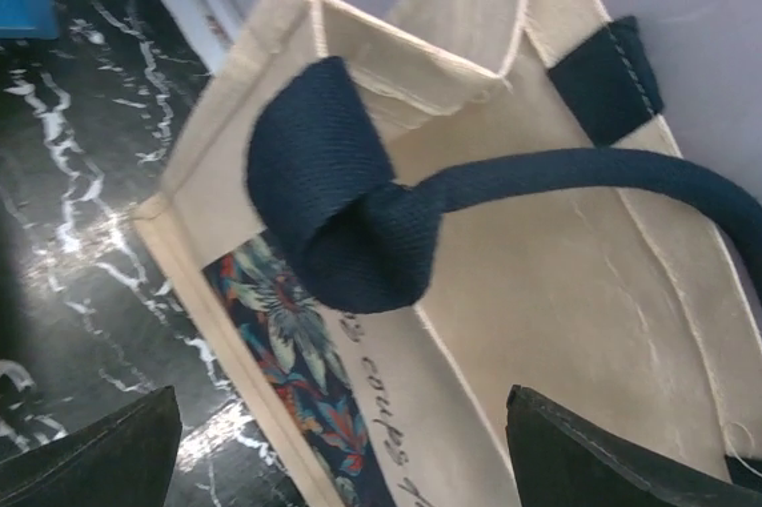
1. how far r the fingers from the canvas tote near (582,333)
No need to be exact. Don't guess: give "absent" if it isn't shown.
Approx. 8in.
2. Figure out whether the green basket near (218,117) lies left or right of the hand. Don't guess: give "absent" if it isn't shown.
absent
